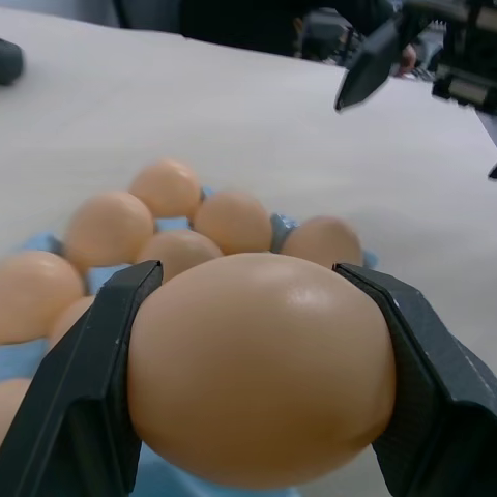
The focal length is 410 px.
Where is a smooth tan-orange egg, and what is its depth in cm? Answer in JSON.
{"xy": [262, 359], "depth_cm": 6.2}
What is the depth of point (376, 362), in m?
0.067
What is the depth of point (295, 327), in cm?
6.5
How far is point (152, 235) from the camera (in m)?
0.214
